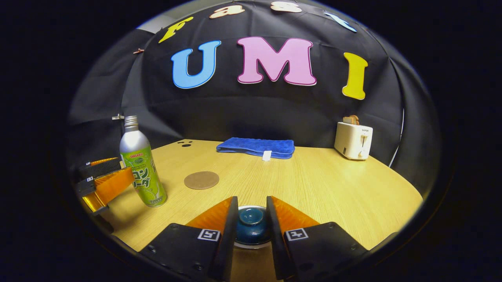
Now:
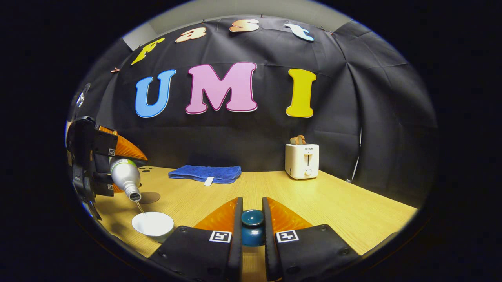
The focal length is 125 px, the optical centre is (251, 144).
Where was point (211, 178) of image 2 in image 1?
[269, 152]
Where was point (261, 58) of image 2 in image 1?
[315, 37]
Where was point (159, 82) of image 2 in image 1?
[201, 52]
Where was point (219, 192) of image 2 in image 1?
[282, 168]
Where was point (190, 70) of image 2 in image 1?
[240, 41]
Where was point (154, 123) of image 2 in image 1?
[197, 94]
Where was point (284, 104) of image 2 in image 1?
[340, 84]
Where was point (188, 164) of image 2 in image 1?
[234, 136]
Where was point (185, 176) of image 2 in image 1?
[237, 150]
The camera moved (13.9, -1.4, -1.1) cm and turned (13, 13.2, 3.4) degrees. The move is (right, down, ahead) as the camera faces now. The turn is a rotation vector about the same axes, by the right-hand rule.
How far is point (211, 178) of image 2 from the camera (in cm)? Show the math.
In image 1: (269, 152)
Lens distortion: too large to triangulate
Depth by eye ~ 54.3 cm
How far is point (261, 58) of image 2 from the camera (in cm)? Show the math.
In image 1: (315, 37)
Lens distortion: too large to triangulate
Depth by eye ~ 54.5 cm
